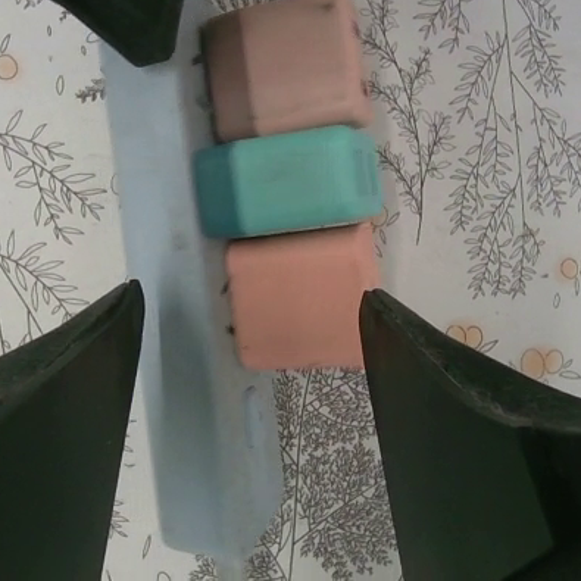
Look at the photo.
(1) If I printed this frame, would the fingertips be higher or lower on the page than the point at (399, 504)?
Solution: The fingertips are higher in the frame.
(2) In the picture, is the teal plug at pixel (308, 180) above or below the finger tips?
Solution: The teal plug at pixel (308, 180) appears above the finger tips in the picture.
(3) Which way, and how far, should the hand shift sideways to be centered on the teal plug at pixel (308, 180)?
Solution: Roughly 1.5 cm to the right for the teal plug at pixel (308, 180).
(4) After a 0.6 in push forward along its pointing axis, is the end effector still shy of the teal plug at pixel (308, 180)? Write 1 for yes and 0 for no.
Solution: 1
